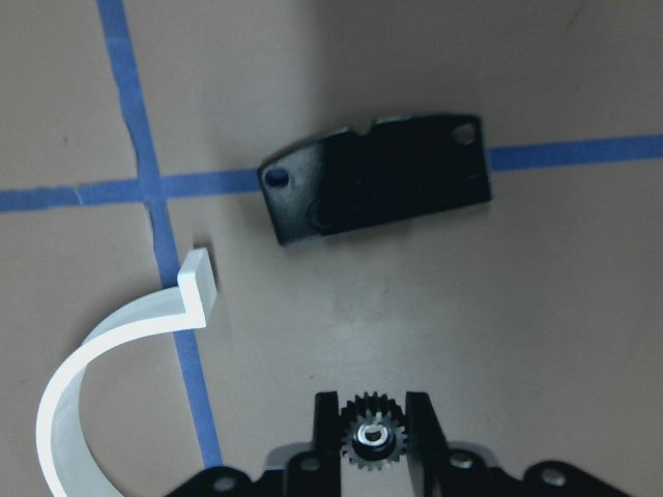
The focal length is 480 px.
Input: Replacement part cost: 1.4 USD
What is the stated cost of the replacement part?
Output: The replacement part costs 1.4 USD.
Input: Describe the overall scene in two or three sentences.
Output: A flat, greyish-brown surface is marked with crossing strips of blue tape. A flat black piece with a hole near each end lies on one strip, and a curved white piece rests at the left. At the bottom edge, dark gripper jaws are seen with a small toothed gear between them.
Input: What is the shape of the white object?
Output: A curved hook or C shape
Input: How far back from the lens is the point near (378, 186)?
Output: about 7.5 inches
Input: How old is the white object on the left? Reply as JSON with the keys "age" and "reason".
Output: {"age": null, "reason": "The photo does not show how old the object is."}
